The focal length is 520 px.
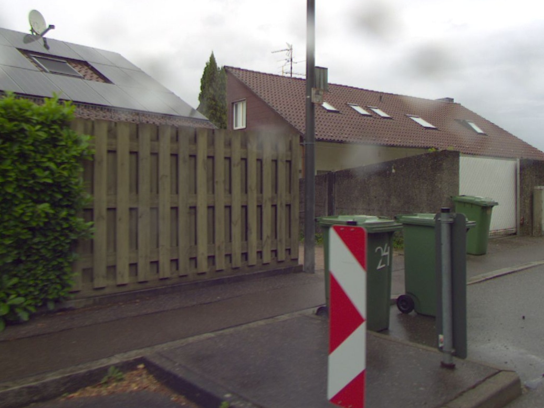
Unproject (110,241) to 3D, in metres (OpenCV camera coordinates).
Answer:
(-1.73, 0.38, 5.45)

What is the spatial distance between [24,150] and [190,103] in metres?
11.2

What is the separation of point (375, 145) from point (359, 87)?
760 cm

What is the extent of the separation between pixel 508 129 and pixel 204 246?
30974 mm

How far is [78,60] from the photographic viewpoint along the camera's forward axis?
1511 centimetres

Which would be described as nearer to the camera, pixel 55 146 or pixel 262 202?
pixel 55 146

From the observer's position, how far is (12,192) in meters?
4.51

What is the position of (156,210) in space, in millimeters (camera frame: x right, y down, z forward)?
(-1359, 73, 6019)

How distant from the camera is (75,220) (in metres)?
5.00

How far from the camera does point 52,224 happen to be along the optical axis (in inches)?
192

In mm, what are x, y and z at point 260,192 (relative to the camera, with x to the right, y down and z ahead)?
(-163, -140, 6970)

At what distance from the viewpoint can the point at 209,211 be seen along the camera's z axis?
21.0 feet

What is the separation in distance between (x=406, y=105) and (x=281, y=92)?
947cm

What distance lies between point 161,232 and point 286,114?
52.1 ft

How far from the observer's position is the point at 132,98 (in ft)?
44.0

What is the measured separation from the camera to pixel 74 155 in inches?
198

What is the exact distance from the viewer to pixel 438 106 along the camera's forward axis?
3245 centimetres

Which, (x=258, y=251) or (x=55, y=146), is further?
(x=258, y=251)

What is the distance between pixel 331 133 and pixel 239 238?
15.1 metres

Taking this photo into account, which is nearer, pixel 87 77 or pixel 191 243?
pixel 191 243

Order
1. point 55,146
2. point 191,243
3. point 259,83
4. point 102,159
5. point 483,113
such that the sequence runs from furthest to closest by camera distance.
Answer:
point 483,113, point 259,83, point 191,243, point 102,159, point 55,146

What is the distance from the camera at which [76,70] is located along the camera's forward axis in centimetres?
1400

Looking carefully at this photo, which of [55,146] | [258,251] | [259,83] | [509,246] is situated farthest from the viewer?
[259,83]
